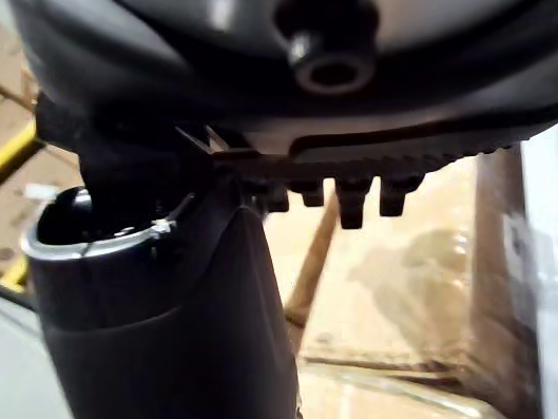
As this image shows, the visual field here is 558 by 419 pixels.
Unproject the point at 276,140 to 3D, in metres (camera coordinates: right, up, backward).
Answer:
(0.000, 0.013, -0.061)

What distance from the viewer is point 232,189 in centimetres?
6.5

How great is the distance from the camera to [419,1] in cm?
4.5

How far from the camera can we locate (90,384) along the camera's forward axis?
5.4cm

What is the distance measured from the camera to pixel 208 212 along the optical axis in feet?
0.187

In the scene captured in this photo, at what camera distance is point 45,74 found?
2.19 inches

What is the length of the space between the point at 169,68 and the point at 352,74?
28 mm

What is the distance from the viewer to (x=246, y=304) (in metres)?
0.062

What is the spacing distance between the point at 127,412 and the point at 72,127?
0.051 metres

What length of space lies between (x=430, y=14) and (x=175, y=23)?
0.120ft

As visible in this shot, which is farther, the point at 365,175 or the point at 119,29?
the point at 365,175

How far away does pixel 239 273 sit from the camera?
61 mm

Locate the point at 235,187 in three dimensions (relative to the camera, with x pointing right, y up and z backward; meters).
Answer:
(-0.009, 0.004, -0.067)

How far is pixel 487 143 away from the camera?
0.205 ft

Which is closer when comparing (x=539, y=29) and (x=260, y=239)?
(x=539, y=29)

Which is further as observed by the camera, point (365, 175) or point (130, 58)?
point (365, 175)

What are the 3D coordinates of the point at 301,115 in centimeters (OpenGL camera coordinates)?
(0.4, 1.6, -5.4)

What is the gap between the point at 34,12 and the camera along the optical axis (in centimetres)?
5.0

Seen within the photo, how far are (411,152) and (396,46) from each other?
23mm

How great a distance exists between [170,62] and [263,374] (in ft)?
0.198
